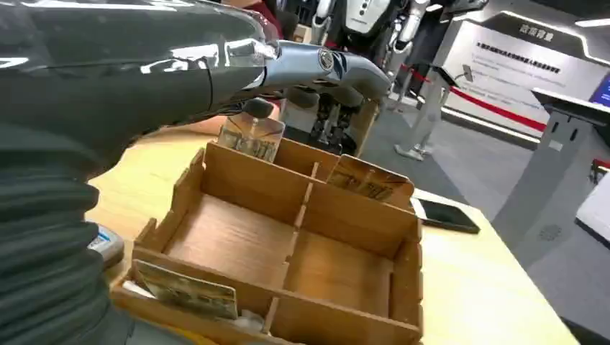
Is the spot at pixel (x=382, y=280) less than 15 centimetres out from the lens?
nope
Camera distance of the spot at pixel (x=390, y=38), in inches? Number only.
52.7
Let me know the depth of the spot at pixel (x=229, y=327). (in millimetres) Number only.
181
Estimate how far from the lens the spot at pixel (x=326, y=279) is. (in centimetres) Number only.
24.7
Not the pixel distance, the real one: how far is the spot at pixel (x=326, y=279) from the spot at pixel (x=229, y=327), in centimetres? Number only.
9.0
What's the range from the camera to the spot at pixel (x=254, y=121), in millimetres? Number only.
260
